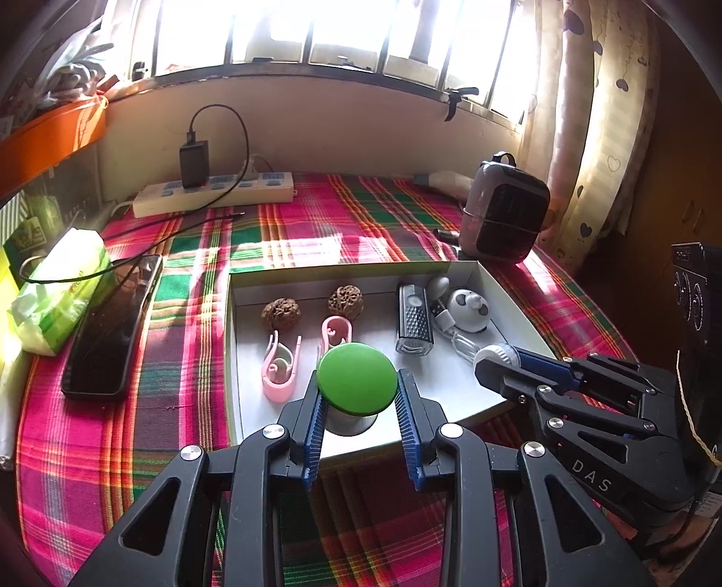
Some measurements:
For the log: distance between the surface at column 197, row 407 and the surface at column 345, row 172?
About 49.2 centimeters.
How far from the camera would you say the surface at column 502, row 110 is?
About 49.8 centimeters.
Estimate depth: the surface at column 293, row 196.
About 37.2 centimeters.
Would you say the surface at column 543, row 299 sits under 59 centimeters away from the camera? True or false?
True.
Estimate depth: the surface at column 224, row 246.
About 27.5 centimeters.
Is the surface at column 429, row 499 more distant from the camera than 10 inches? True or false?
False.
